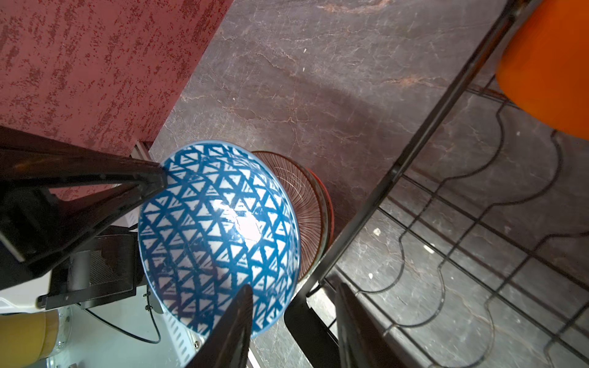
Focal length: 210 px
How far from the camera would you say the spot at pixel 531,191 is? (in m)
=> About 0.17 m
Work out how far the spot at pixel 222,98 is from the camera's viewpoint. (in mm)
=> About 383 mm
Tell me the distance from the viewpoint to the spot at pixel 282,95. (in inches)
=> About 12 in
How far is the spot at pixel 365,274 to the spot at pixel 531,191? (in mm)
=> About 155 mm
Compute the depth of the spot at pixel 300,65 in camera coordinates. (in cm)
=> About 31 cm
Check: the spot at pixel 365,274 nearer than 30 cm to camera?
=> Yes
